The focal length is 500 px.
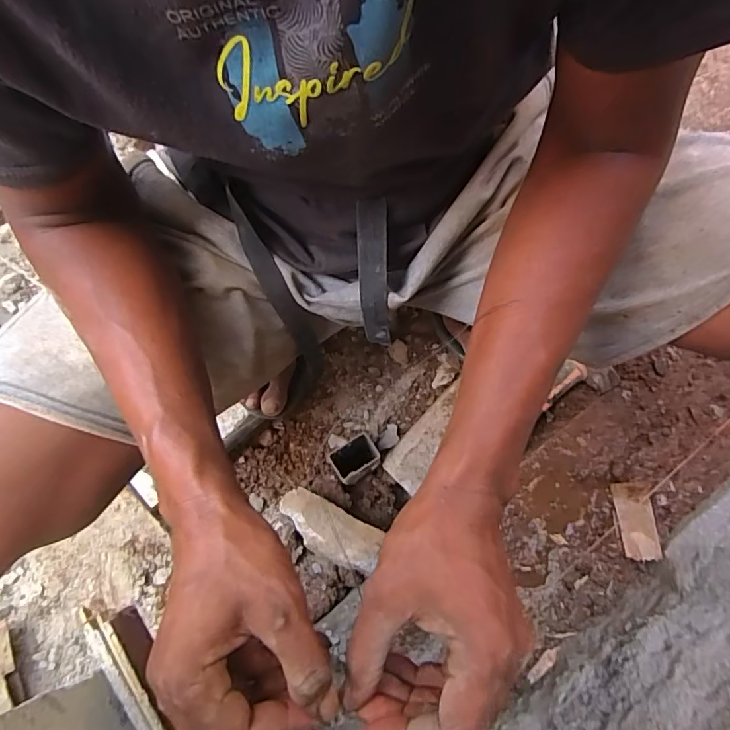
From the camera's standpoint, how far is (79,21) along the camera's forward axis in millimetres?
206

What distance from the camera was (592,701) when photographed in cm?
46.9

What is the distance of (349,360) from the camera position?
2.442 ft

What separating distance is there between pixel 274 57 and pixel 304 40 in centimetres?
1.7

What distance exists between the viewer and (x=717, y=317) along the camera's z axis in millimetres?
370

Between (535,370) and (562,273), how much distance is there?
2.51 inches

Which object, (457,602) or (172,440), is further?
(172,440)

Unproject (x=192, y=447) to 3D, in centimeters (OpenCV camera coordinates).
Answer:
(-10.5, 5.1, 30.5)

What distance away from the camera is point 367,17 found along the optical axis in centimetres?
20.6

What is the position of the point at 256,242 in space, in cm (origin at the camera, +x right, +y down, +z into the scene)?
(-9.1, -10.2, 41.8)

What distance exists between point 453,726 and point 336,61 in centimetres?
30.6

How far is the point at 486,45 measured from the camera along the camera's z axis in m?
0.248

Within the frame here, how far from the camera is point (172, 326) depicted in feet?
1.150

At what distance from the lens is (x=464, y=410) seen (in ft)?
1.018

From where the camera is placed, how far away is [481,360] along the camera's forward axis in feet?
1.045

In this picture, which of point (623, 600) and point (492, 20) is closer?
point (492, 20)

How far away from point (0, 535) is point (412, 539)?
285 millimetres

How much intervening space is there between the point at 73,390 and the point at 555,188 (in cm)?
36.4

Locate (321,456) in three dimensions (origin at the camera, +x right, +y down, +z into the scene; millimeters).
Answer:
(-61, 128, 701)

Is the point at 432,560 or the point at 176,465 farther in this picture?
the point at 176,465

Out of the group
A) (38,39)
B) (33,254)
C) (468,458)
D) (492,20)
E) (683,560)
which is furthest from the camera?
(683,560)

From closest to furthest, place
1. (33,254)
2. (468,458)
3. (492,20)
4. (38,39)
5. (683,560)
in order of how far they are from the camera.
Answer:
1. (38,39)
2. (492,20)
3. (468,458)
4. (33,254)
5. (683,560)

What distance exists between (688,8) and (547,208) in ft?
0.382
